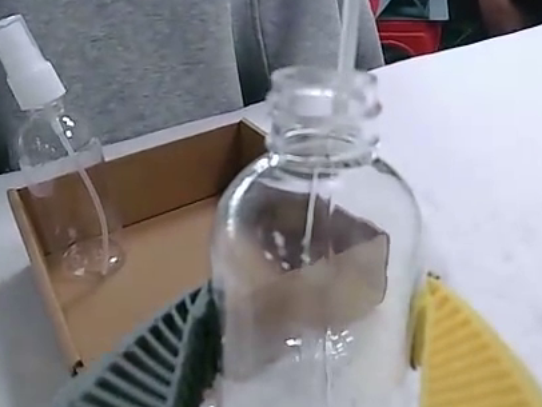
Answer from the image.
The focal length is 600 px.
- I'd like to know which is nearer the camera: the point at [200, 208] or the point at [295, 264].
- That's the point at [295, 264].
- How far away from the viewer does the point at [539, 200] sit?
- Maybe 17 inches.
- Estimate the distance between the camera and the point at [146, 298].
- Its depth is about 15 inches.
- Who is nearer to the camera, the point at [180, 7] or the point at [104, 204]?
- The closer one is the point at [104, 204].
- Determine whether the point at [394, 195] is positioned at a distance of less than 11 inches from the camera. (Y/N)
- Y
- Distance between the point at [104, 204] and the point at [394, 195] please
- My estimate is 12 inches.
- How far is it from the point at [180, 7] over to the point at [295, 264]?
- roughly 18 inches
